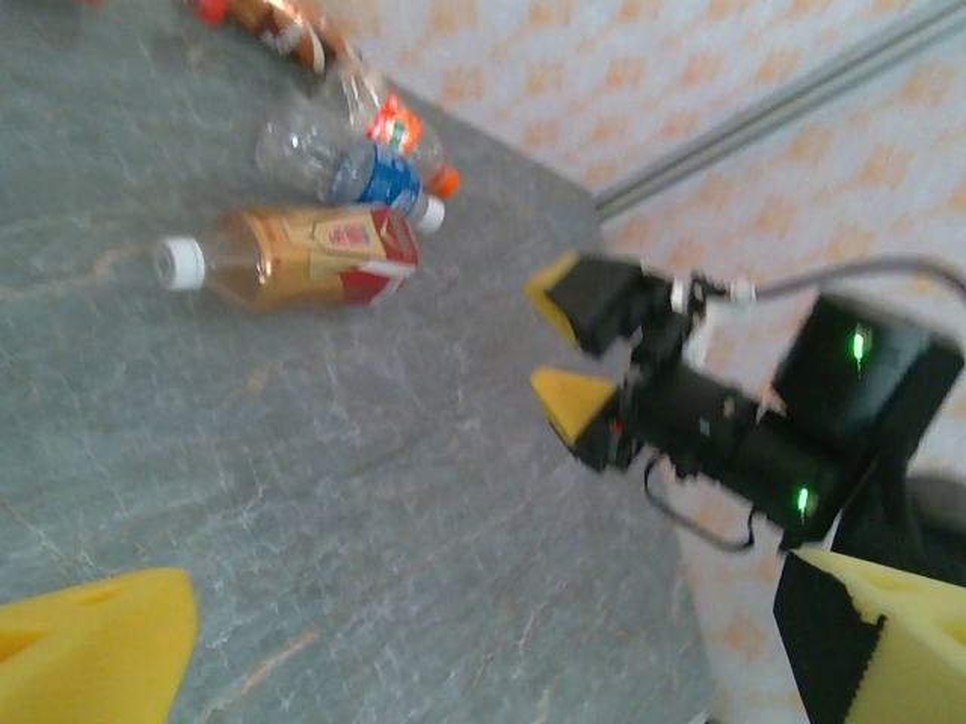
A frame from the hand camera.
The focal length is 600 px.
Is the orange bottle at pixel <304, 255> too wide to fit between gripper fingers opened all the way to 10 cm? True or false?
False
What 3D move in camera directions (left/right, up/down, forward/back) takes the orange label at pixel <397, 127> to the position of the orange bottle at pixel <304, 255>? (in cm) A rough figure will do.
left: 4, then down: 14, then back: 14
